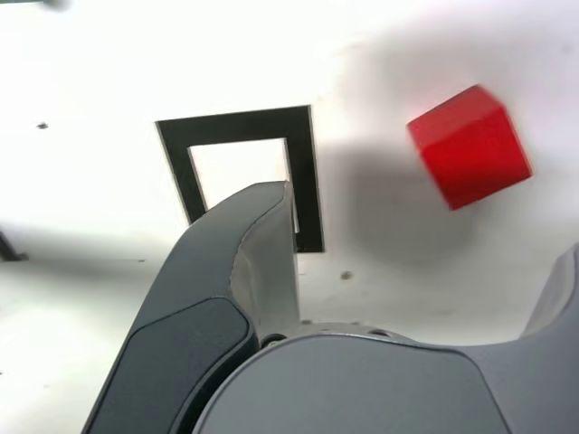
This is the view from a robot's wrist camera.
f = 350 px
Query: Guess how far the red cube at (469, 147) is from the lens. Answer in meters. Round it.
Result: 0.16 m
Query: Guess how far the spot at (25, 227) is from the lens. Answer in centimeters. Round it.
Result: 28 cm
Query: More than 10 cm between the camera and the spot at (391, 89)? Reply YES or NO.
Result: YES
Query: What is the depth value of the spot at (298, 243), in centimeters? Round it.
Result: 26 cm
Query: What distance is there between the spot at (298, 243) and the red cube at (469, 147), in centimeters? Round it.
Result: 13 cm
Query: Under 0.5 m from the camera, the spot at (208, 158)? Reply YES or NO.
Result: YES
